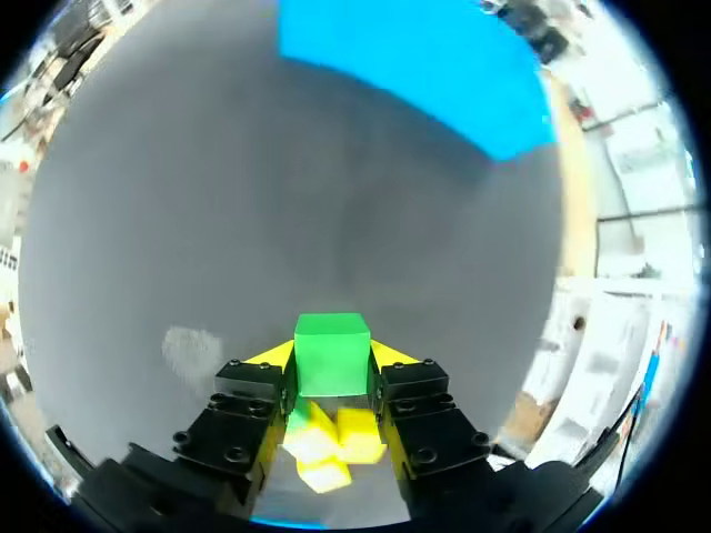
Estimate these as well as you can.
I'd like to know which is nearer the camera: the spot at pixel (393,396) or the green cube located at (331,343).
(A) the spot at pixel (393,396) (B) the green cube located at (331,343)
A

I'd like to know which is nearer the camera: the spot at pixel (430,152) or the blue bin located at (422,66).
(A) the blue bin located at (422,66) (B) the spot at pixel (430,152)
A

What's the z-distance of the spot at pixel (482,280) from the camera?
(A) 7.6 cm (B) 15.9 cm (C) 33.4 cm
B

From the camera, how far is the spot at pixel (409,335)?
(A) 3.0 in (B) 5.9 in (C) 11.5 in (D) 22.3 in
B

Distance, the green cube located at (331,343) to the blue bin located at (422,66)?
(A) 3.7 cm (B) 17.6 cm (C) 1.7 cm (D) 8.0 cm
B

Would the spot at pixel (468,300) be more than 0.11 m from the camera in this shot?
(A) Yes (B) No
A

